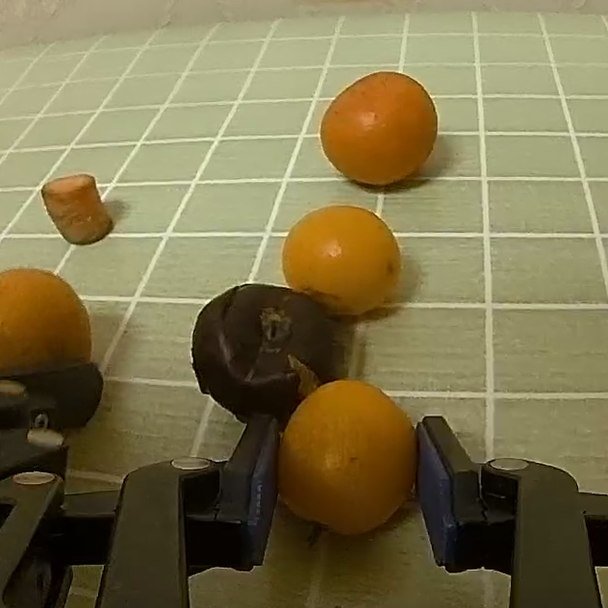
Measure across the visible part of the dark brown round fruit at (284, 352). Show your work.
Real size ≈ 3.7 cm
Edges: (192, 352), (338, 352)
Size in pixels = 338 - 192 = 146 px
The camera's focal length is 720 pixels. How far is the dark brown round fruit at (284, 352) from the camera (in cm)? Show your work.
Distance from the camera = focal length × real size / size in pixels = 720 × 3.7 / 146 = 18.2 cm
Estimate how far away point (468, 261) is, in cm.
23.0
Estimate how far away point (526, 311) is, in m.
0.21
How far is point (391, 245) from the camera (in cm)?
20.3
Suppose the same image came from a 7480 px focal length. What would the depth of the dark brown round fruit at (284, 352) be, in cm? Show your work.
Distance from the camera = focal length × real size / size in pixels = 7480 × 3.7 / 146 = 189.6 cm
